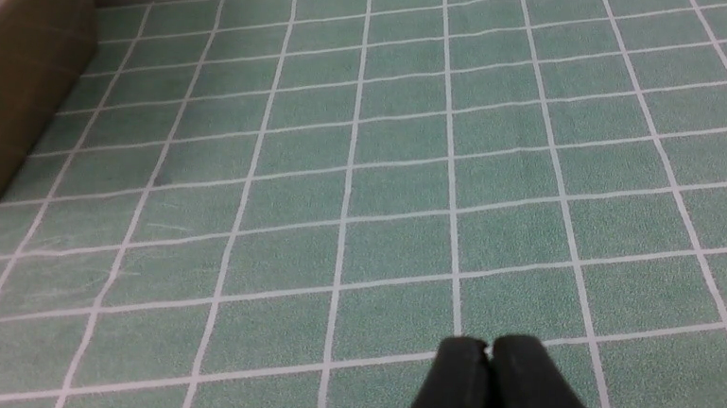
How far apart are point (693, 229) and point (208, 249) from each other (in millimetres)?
204

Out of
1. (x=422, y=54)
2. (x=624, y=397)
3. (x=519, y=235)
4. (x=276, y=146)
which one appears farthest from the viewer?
(x=422, y=54)

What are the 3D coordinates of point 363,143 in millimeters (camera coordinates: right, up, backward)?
(0, 30, -424)

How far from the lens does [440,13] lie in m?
0.52

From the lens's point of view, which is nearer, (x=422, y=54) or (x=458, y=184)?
(x=458, y=184)

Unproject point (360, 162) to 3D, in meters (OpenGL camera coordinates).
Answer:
(-0.001, 0.020, -0.411)

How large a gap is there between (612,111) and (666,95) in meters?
0.03

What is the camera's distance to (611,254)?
334 mm

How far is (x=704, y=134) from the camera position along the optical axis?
383 millimetres

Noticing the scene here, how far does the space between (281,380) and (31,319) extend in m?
0.12

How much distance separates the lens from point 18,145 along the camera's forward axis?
17.78 inches

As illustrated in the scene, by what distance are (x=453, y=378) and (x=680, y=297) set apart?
236 millimetres

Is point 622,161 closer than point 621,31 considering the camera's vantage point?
Yes

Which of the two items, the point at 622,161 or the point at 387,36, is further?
the point at 387,36

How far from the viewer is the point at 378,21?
52.4 centimetres

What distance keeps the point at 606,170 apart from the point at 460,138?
0.245ft

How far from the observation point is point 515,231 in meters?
0.35

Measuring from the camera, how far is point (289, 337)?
1.084ft

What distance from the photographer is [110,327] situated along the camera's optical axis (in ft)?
1.16

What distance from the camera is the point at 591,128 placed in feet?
1.32

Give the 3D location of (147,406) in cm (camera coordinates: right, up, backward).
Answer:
(-7.6, -7.2, -31.8)

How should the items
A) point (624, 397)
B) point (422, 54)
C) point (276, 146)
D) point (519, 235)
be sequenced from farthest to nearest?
point (422, 54) → point (276, 146) → point (519, 235) → point (624, 397)

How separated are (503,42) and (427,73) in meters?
0.05
